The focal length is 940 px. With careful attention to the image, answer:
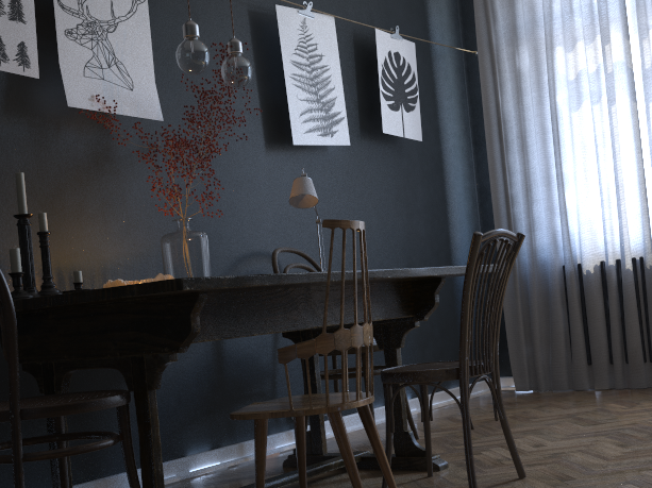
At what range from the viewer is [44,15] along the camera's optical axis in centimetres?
352

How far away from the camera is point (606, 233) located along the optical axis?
5358 mm

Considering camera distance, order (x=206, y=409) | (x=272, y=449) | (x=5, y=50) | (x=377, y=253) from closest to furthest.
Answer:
(x=5, y=50) → (x=206, y=409) → (x=272, y=449) → (x=377, y=253)

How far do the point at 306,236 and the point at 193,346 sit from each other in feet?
3.11

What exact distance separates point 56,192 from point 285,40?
1507 millimetres

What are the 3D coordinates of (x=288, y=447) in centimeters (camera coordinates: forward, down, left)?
(425, 92, 17)

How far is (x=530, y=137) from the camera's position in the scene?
18.6ft

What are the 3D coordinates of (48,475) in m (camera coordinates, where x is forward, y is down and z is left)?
(3.28, 0.81, 0.97)

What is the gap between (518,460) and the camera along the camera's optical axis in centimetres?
306

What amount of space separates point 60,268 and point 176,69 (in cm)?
107

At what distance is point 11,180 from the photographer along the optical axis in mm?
3318

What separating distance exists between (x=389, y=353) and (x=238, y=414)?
117cm

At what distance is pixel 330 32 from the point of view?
479 centimetres

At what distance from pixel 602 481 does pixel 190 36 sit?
76.3 inches

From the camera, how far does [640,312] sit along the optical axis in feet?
17.3

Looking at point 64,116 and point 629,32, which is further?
point 629,32

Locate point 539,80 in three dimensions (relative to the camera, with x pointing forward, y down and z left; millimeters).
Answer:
(5625, -972, -1272)

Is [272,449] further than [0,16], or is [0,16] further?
[272,449]

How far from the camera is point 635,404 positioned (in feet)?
15.1

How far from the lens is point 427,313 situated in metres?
3.39

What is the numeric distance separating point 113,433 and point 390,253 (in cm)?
282

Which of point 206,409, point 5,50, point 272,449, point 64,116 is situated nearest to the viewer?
point 5,50
